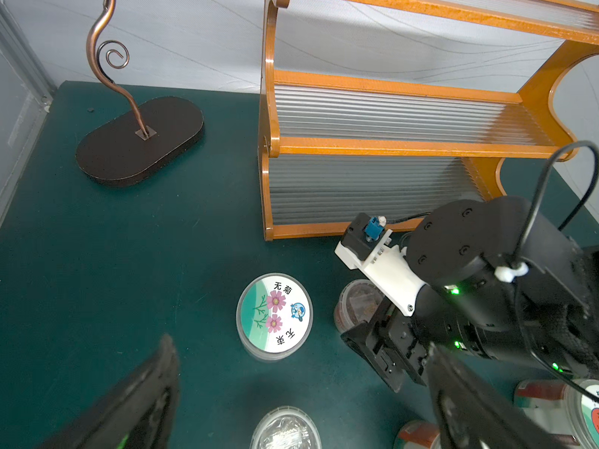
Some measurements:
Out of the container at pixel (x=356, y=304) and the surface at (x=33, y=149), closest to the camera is the container at pixel (x=356, y=304).
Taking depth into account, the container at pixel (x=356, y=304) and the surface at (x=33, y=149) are 22 in apart.
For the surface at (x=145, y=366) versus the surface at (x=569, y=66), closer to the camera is the surface at (x=145, y=366).
